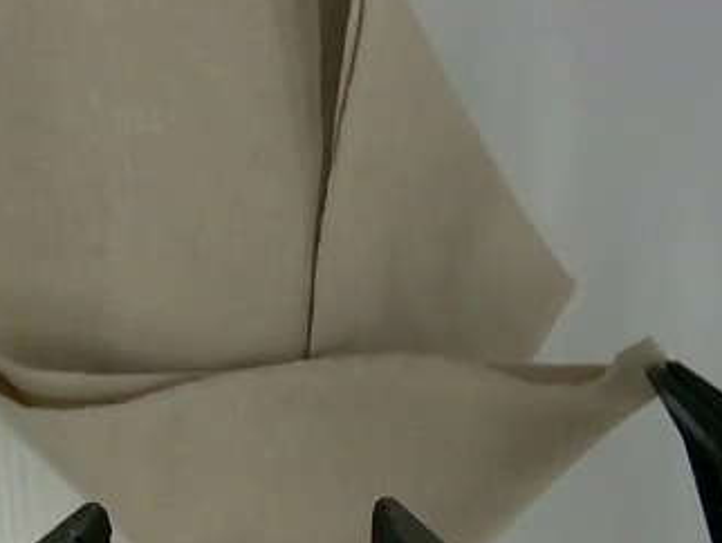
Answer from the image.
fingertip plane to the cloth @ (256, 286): 0.17 meters
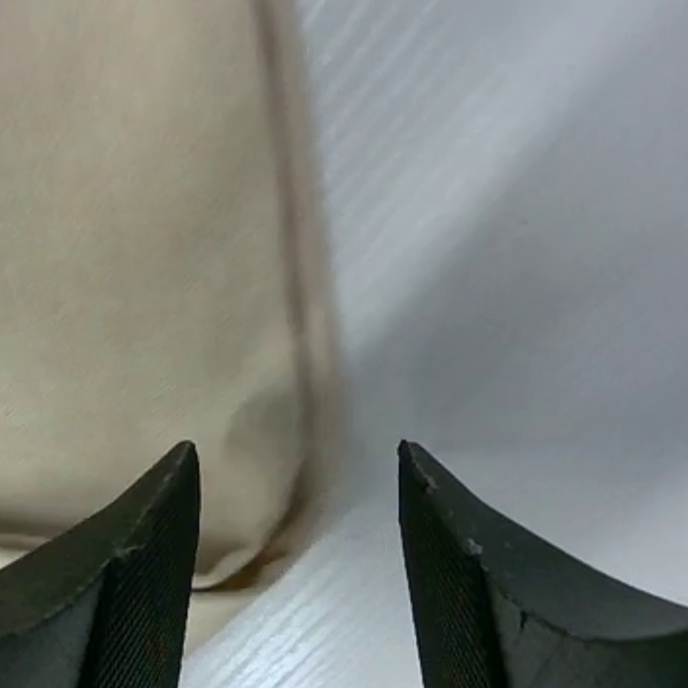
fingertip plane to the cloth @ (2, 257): 0.03 meters
